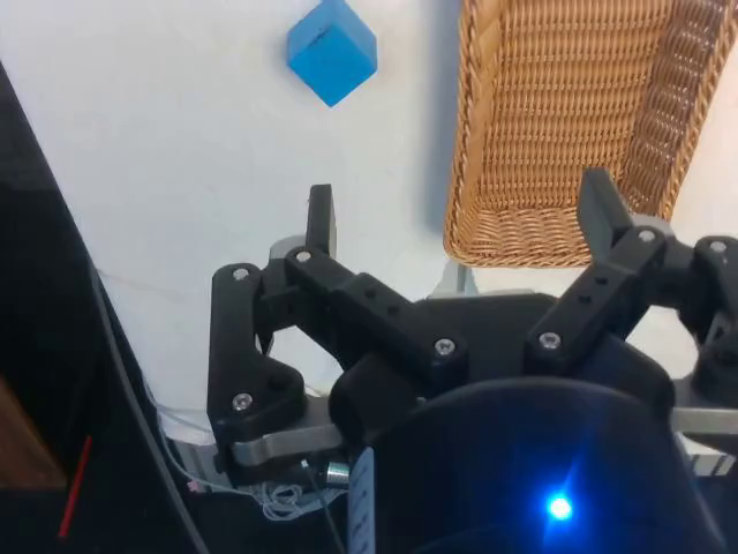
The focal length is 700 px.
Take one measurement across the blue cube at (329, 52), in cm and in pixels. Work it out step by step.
Real size ≈ 6.7 cm
Opposite edges: (301, 79), (363, 22)
Apparent size = sqrt((363 - 301)^2 + (79 - 22)^2) = 84 px
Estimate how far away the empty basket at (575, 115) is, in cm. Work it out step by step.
Real size ≈ 18.9 cm
Opposite edges: (457, 131), (699, 135)
Apparent size = sqrt((699 - 457)^2 + (135 - 131)^2) = 242 px
Distance from the camera = focal length * real size / apparent size = 700 * 18.9 / 242 = 54.7 cm
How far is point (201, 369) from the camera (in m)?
0.86
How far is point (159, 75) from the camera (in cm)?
57.5
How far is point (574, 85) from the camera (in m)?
0.57
